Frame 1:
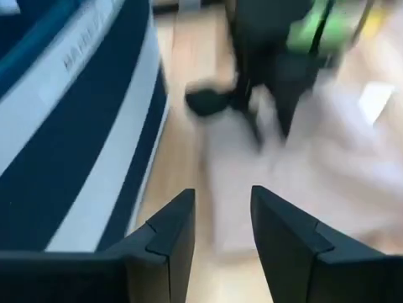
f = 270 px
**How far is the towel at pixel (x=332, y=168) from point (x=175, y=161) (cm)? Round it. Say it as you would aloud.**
twenty centimetres

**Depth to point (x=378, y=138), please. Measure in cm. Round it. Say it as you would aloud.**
thirty-four centimetres

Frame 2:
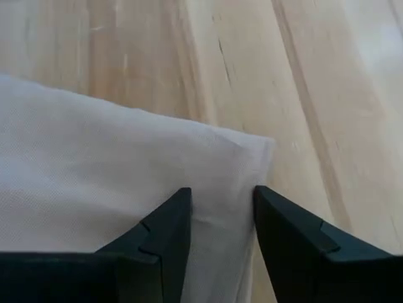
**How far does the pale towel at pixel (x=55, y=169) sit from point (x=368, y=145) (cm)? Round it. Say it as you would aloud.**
fourteen centimetres

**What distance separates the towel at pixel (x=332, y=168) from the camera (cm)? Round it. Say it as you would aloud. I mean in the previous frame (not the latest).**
thirty-three centimetres

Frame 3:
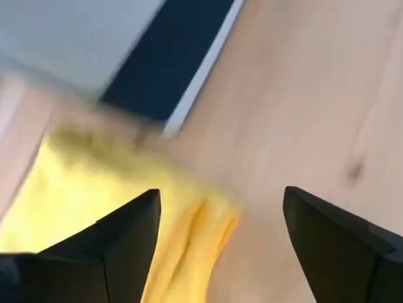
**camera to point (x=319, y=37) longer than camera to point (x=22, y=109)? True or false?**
false

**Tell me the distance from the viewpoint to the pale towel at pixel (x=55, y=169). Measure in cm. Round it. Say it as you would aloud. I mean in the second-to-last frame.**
eleven centimetres

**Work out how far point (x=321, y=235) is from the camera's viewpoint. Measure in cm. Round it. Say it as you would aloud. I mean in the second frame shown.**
seven centimetres

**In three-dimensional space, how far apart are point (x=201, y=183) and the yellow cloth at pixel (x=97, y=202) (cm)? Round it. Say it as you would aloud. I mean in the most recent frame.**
eight centimetres

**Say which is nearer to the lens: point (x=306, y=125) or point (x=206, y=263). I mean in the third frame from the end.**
point (x=206, y=263)

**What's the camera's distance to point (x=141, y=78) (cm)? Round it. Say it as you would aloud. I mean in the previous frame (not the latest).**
thirteen centimetres

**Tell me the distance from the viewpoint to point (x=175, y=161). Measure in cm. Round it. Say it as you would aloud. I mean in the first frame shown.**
thirty-eight centimetres

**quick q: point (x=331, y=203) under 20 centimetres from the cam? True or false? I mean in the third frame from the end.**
false

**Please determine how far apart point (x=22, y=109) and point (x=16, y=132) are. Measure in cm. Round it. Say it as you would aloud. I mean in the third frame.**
two centimetres

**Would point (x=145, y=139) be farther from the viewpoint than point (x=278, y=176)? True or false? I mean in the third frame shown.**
true

